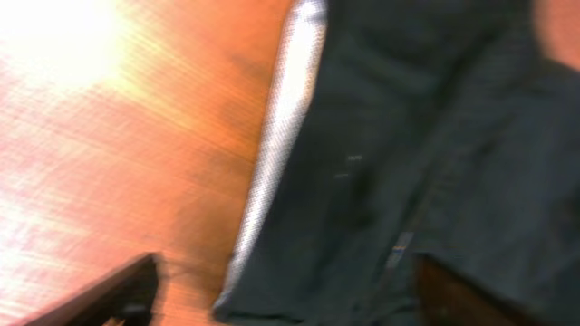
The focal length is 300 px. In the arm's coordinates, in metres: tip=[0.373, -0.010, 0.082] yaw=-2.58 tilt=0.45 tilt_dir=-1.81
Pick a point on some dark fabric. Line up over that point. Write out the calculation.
Dark fabric: pixel (433, 158)
Where the gripper would land: (238, 195)
Offset right in the image: about 0.159 m
Offset up in the image: about 0.017 m
Image right, in the arm's axes = (cos(yaw), sin(yaw)) = (cos(-2.58), sin(-2.58)) = (-0.846, -0.533)
Image up, in the arm's axes = (-sin(yaw), cos(yaw)) = (0.533, -0.846)
Move = offset right * image right + offset up * image up = 0.159 * (-0.846, -0.533) + 0.017 * (0.533, -0.846) = (-0.125, -0.099) m
Goal = tip + move = (0.373, -0.010) + (-0.125, -0.099) = (0.248, -0.109) m
Distance to move = sqrt((-0.125)^2 + (-0.099)^2) = 0.159 m
Lined up already (within 0.02 m)? 0.159 >= 0.02, so no
